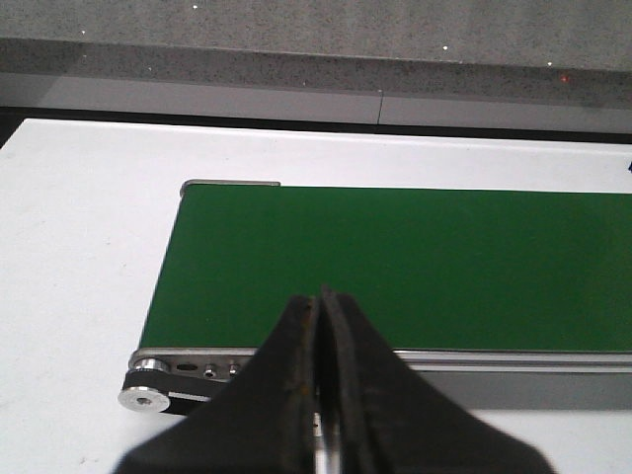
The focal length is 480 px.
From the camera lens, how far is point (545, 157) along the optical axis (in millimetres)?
560

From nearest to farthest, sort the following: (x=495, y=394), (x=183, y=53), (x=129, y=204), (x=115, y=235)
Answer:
(x=495, y=394)
(x=115, y=235)
(x=129, y=204)
(x=183, y=53)

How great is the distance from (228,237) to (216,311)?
6.5cm

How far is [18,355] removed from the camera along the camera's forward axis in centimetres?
35.0

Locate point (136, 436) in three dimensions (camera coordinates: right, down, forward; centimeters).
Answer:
(-11.5, 14.2, 31.2)

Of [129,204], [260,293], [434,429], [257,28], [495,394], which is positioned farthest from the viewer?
[257,28]

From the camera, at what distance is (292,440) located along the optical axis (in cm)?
6.1

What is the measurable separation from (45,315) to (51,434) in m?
0.098

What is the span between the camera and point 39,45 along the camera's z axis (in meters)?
0.513

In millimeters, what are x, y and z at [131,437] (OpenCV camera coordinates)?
(-118, 142, 312)

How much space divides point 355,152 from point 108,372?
33.6 centimetres

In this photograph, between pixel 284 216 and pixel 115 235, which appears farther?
pixel 115 235

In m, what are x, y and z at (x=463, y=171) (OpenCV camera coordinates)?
(0.161, -0.048, 0.533)

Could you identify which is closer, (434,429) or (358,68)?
(434,429)

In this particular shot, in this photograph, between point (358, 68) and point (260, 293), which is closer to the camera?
point (260, 293)

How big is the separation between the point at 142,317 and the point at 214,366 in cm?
11.9

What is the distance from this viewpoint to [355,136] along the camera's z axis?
574mm

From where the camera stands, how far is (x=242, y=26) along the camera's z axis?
55.2cm

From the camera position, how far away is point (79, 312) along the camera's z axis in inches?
14.86

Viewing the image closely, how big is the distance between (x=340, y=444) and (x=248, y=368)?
0.019 metres

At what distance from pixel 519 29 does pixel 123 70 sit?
45.8cm

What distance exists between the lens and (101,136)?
550mm

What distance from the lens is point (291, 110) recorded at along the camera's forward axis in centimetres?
56.4
